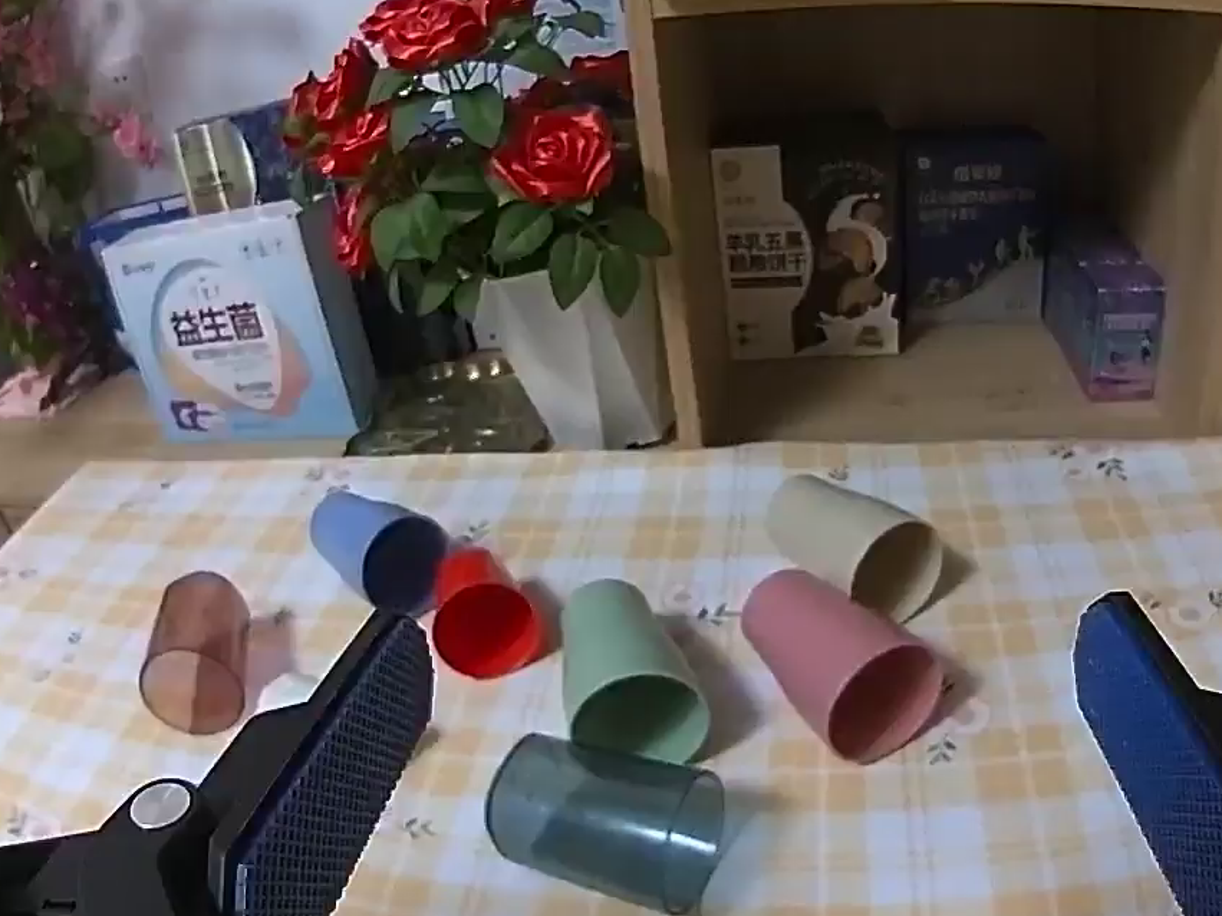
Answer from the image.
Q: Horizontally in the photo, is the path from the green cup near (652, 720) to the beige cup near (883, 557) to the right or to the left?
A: right
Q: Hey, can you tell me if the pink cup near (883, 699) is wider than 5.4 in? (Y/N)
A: N
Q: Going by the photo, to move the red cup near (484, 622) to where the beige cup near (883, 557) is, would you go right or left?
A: right
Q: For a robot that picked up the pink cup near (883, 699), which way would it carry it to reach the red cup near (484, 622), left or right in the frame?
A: left
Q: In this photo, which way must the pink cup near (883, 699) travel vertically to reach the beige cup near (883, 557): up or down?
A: up
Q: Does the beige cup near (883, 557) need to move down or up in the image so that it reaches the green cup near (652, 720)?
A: down
